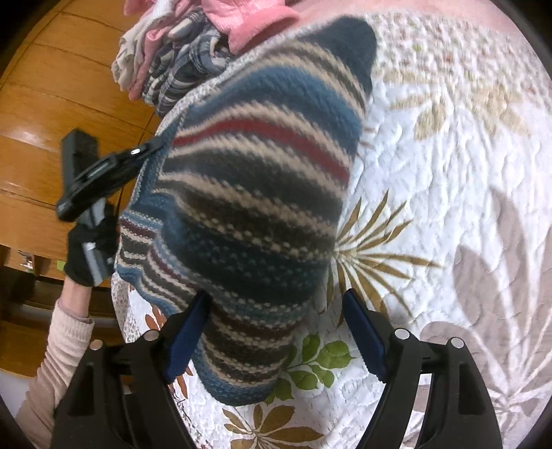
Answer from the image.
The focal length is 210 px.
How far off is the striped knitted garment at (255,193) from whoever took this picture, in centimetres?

8.9 cm

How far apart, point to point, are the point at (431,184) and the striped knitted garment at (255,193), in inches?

4.2 in

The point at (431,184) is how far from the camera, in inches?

4.0 in

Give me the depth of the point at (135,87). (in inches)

18.2 in

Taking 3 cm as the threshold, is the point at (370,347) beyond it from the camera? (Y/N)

Y

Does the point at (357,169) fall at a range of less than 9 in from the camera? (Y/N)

Y

